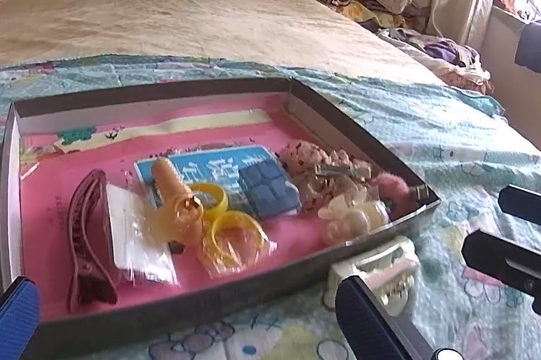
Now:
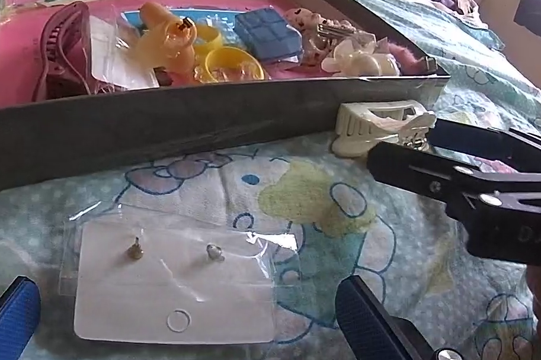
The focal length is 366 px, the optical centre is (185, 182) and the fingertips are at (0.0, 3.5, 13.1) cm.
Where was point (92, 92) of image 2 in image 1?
[117, 285]
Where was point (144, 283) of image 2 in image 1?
out of view
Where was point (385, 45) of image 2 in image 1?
[379, 178]
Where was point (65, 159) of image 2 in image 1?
[100, 344]
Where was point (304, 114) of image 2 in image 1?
[299, 277]
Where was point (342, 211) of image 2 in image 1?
out of view
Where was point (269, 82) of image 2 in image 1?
[266, 268]
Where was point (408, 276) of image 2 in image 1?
out of view
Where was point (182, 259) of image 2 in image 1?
out of view
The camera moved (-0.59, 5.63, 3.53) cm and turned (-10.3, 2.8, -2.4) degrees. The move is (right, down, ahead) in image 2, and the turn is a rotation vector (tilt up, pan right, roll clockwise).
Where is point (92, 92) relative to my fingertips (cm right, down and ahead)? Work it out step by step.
Same point in image 1: (117, 285)
Lens distortion: too large to triangulate
Depth ≈ 14.8 cm
Right of the camera ≈ -3.9 cm
Down from the camera ≈ -3.8 cm
From the fingertips = (right, down, depth) - fingertips = (-3.9, -3.8, 14.8) - (0.0, 3.5, 13.1) = (-3.9, -7.3, 1.7) cm
Between the fingers? no
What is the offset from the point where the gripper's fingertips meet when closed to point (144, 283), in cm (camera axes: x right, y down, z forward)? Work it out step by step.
Same point in image 1: out of view, so can't triangulate
Depth ≈ 11.1 cm
Right of the camera = (x - centre x) × depth / focal length = (144 - 185) × 11.1 / 366 = -1.2 cm
Down from the camera = (y - centre y) × depth / focal length = (283 - 182) × 11.1 / 366 = 3.1 cm
From the fingertips = (right, down, depth) - fingertips = (-1.2, 3.1, 11.1) - (0.0, 3.5, 13.1) = (-1.2, -0.4, -2.0) cm
Between the fingers? yes
